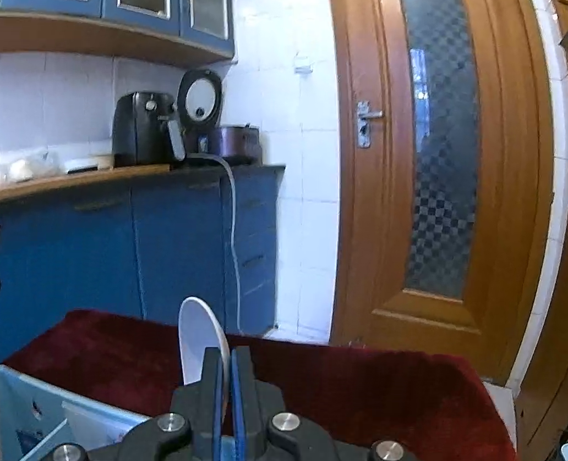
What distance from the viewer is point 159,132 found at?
107.1 cm

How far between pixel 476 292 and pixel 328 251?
65.5 centimetres

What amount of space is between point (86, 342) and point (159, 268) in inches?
22.32

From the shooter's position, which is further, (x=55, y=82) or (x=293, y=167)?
(x=293, y=167)

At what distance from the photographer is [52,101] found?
0.970 metres

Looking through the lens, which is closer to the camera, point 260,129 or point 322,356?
point 322,356

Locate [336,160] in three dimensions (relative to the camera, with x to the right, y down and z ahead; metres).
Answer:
(0.217, -0.285, 1.354)

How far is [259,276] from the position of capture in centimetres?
143.4

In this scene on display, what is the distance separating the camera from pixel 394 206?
125.4 cm

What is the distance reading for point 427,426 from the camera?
25.4cm

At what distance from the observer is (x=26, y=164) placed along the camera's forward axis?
76.1 cm

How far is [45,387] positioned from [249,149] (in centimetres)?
127.8

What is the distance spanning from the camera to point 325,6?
3.968 feet

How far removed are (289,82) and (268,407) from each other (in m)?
1.460

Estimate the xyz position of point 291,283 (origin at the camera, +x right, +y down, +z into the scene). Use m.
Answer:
(0.039, 0.243, 1.552)

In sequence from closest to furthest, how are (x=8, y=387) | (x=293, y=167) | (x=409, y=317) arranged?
(x=8, y=387) → (x=409, y=317) → (x=293, y=167)

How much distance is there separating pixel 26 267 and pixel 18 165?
40.0cm

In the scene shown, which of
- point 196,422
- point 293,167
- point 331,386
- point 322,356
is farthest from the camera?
point 293,167

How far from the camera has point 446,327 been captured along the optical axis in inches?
48.09

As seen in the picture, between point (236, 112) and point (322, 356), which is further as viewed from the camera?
point (236, 112)

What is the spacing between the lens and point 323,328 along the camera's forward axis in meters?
1.518

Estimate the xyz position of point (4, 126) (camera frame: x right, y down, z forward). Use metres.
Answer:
(-0.916, -0.401, 0.818)

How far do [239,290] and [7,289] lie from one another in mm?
885
